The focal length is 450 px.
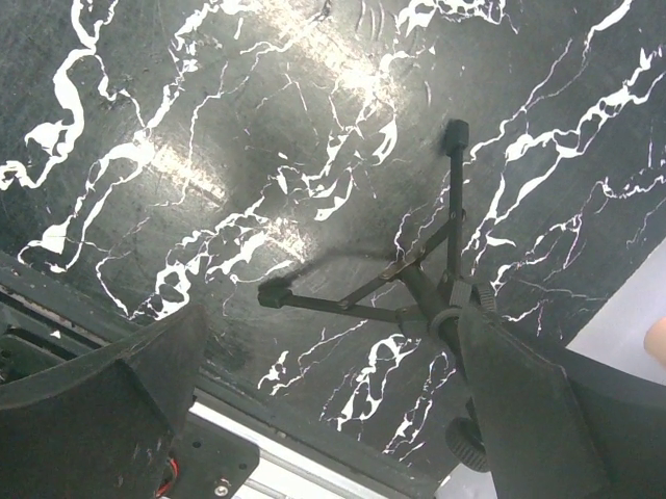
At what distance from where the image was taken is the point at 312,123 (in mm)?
274

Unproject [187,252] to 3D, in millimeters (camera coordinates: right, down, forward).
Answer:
(-93, 2, 291)

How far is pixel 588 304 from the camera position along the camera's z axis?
34.2 cm

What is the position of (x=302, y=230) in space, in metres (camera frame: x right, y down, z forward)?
(-0.020, -0.013, 0.296)

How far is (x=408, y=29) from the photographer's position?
264 mm

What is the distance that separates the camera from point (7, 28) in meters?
0.240

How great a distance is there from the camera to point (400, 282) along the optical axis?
1.037ft

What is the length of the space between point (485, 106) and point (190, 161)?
0.186 meters

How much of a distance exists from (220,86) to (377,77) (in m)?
0.093

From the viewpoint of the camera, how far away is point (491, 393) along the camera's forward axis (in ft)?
0.384

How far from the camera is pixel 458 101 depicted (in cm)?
28.1

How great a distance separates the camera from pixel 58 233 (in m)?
0.277

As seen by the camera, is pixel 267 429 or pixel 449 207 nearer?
pixel 449 207

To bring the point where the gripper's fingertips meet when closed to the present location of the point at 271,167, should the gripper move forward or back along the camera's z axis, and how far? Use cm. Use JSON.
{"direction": "forward", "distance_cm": 13.1}

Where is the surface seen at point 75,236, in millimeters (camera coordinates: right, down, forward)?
(-159, -8, 279)

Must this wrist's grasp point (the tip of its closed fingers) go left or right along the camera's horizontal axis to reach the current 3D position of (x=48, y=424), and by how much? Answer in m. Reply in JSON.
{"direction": "left", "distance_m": 0.043}

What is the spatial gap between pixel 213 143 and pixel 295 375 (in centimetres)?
17.3

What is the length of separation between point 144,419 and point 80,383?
24mm

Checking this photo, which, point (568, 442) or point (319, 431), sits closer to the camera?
point (568, 442)

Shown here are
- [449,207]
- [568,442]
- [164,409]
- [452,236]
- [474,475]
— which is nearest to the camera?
[568,442]

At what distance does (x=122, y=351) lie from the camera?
0.099 meters

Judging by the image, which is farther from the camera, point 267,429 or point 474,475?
point 474,475

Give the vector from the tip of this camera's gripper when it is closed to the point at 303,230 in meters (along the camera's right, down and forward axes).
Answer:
(-0.019, -0.033, 0.147)

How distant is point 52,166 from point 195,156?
8.2 centimetres

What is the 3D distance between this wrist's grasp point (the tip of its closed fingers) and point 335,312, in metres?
0.150

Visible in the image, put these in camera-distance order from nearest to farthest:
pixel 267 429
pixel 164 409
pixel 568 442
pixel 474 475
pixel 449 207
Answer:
pixel 568 442 → pixel 164 409 → pixel 449 207 → pixel 267 429 → pixel 474 475

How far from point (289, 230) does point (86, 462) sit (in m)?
0.223
